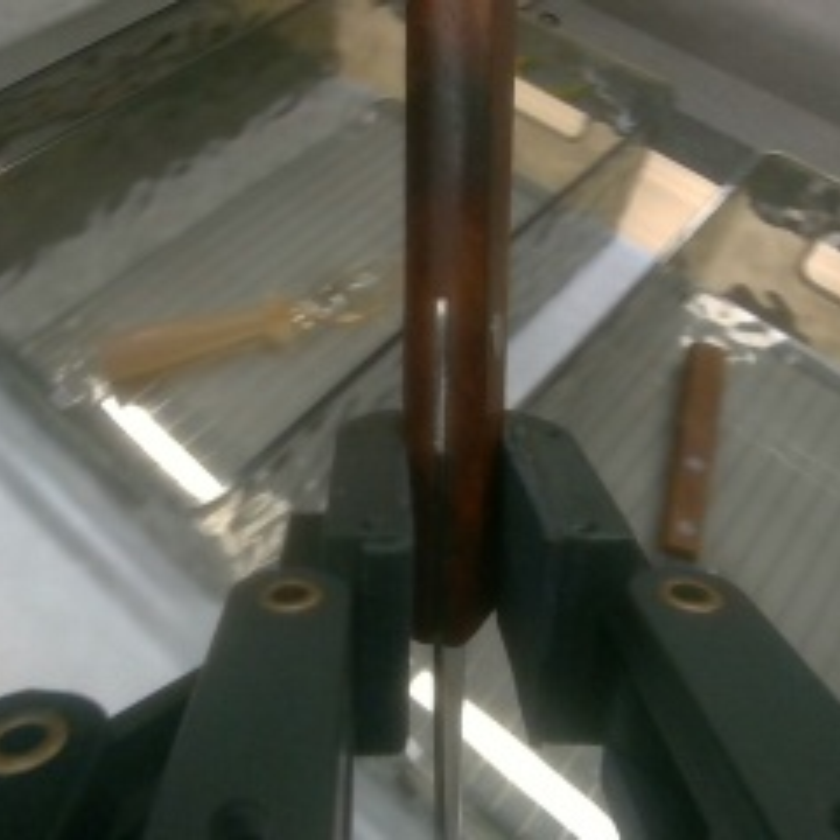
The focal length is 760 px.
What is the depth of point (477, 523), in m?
0.094
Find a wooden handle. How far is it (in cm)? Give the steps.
Location: (141, 355)
Endpoints: (99, 365), (293, 316)
Span in the image = √((293 - 99)² + (365 - 316)²) = 200 px
Real span ≈ 7.9 cm
Distance from the camera = focal length × real span / span in the image = 760 × 7.9 / 200 = 30.0 cm
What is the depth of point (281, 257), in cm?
34.8
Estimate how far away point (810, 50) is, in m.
1.487
